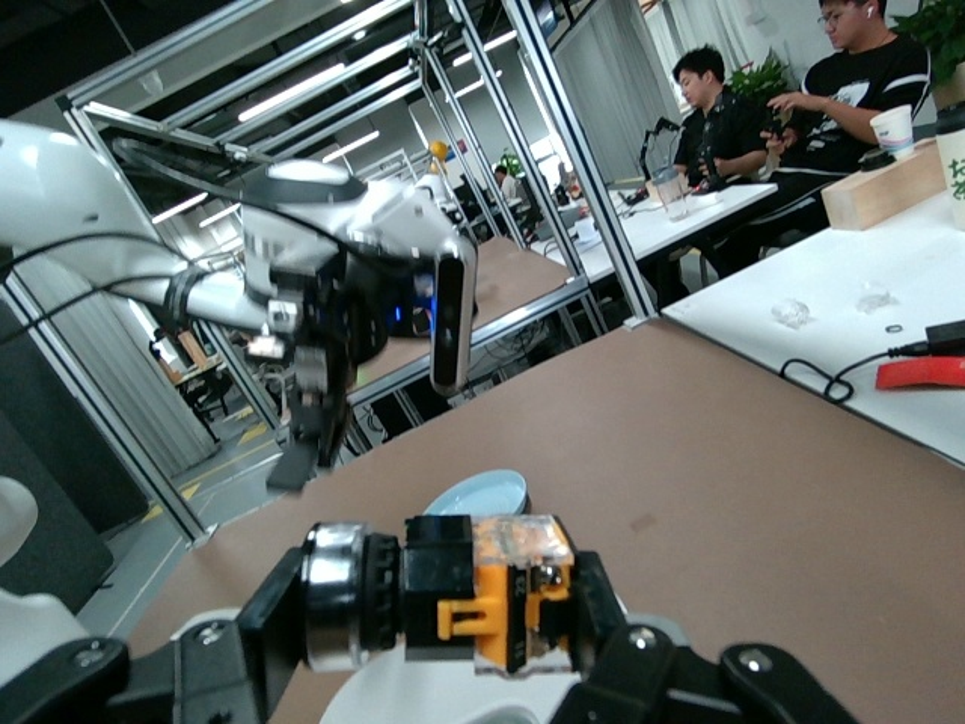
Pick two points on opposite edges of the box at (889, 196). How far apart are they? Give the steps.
Real size ≈ 9.8 cm
Endpoints: (877, 171), (897, 213)
Size in pixels = √((897 − 877)² + (213 − 171)²) = 47 px
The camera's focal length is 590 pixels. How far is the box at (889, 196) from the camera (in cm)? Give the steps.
Distance from the camera = focal length × real size / size in pixels = 590 × 9.8 / 47 = 123.0 cm
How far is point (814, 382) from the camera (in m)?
0.786
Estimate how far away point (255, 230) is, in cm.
36.5
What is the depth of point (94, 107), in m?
1.721
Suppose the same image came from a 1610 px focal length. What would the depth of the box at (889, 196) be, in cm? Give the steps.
Distance from the camera = focal length × real size / size in pixels = 1610 × 9.8 / 47 = 335.7 cm
